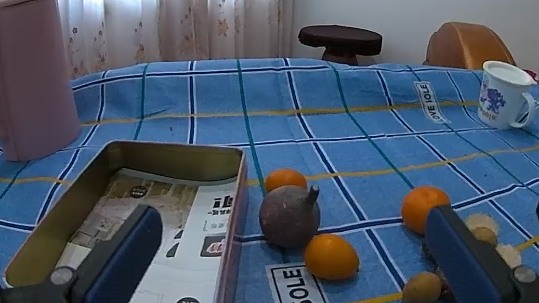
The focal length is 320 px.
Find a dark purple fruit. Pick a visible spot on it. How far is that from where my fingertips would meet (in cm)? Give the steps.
Where the fingertips would meet: at (291, 199), depth ≈ 13.1 cm
Dark purple fruit: at (288, 215), depth ≈ 23.0 cm
Forward = object depth - fingertip depth = 23.0 - 13.1 = 9.9 cm
Right of the fingertips ≈ -0.2 cm
Down from the fingertips ≈ 3.9 cm
Distance = √(forward² + right² + down²) = √(9.9² + (-0.2)² + 3.9²) = 10.6 cm
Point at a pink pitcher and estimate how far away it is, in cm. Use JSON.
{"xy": [25, 58], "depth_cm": 28.7}
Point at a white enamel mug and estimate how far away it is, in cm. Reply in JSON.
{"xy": [504, 88], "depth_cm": 43.6}
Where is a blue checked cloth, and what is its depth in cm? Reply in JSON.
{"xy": [352, 128], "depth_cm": 44.6}
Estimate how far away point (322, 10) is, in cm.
259.0
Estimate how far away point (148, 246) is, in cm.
9.4
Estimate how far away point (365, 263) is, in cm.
23.0
